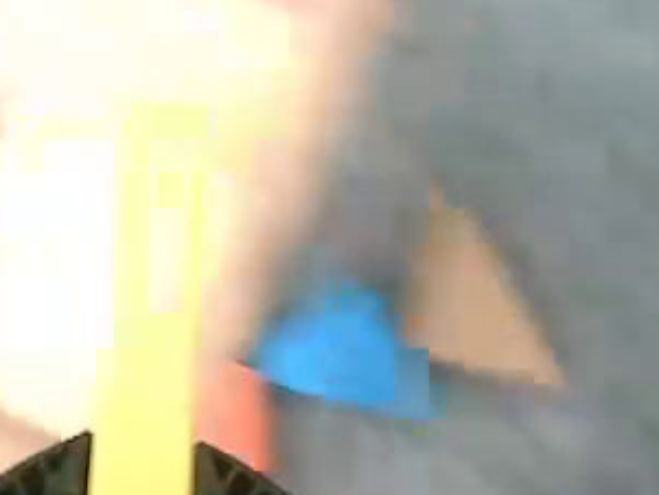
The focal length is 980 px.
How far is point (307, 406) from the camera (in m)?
0.215
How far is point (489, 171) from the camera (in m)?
0.207
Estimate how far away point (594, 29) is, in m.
0.203
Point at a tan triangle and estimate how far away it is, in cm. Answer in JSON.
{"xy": [469, 303], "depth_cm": 20.9}
